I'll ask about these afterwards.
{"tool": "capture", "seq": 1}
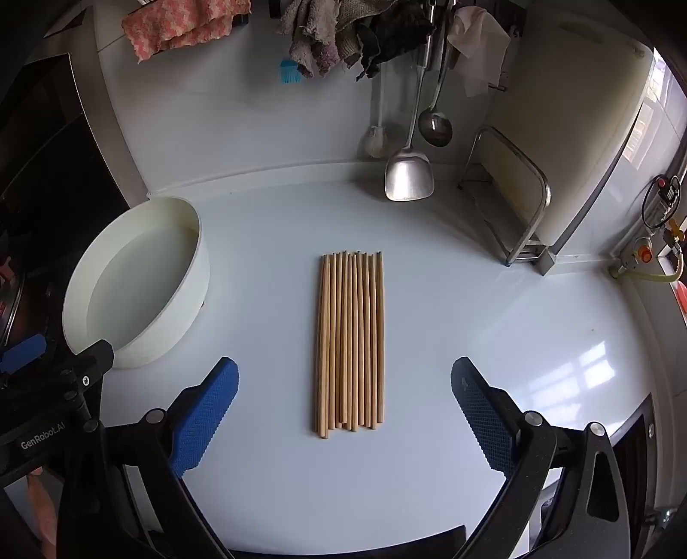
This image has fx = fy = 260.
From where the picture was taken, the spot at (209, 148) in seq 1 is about 39 cm away.
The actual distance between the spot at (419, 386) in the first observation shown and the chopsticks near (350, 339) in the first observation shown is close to 10 cm.
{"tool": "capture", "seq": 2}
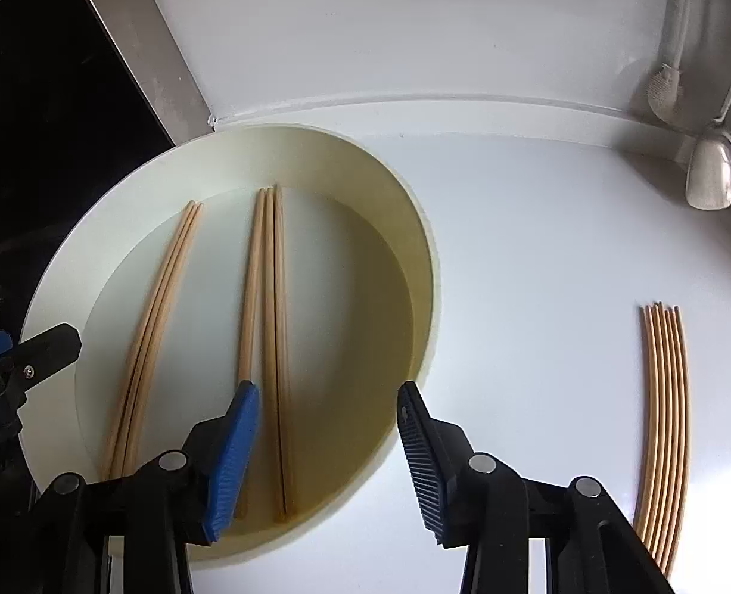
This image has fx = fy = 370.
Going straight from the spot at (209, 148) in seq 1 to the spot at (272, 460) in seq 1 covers 50 cm.
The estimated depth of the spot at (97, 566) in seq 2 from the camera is 5 cm.
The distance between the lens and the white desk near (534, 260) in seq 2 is 25 cm.
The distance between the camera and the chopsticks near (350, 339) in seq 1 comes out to 31 cm.
